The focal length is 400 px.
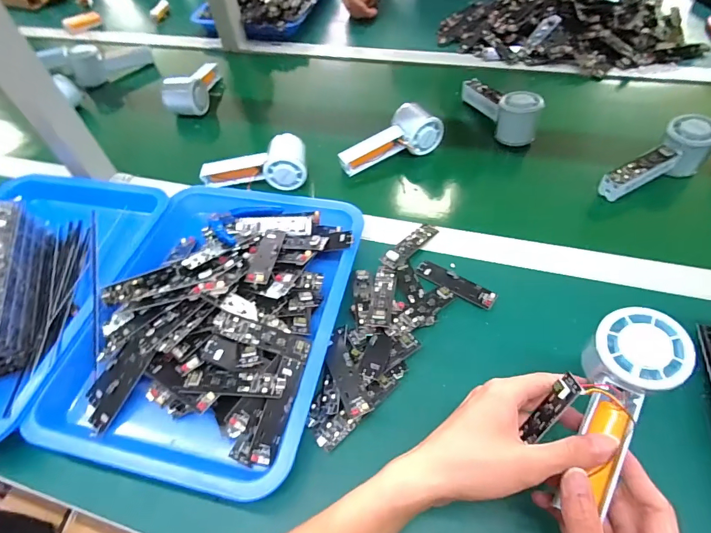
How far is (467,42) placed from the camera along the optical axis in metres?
0.775

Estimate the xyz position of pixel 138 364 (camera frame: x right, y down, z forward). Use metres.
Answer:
(-0.212, 0.096, 0.392)

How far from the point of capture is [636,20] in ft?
2.451

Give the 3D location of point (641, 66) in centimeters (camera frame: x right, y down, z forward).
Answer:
(50.3, -35.1, 70.3)

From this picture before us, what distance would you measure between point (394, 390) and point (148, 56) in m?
0.852

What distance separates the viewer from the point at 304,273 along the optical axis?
17.30 inches

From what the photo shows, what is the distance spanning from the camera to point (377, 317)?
405 millimetres

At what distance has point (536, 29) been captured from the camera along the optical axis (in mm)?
743

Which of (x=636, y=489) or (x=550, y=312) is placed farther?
(x=550, y=312)

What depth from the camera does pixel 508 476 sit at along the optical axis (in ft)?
0.835

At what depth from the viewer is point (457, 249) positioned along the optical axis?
48.5 centimetres

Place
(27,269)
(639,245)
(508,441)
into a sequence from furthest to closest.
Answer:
(639,245)
(27,269)
(508,441)

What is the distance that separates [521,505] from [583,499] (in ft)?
0.283

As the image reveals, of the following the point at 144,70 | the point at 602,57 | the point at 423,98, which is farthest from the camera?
the point at 423,98

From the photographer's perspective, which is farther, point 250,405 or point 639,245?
point 639,245

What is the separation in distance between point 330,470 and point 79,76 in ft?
2.870

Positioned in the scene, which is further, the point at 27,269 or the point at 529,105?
the point at 529,105

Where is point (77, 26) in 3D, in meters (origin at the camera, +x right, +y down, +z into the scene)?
(-0.674, -0.583, 0.971)

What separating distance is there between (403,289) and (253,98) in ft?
2.369

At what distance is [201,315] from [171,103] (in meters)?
0.458

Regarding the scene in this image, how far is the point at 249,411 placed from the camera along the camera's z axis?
1.182 ft

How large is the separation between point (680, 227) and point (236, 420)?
5.050ft

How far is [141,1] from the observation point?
1.250 meters
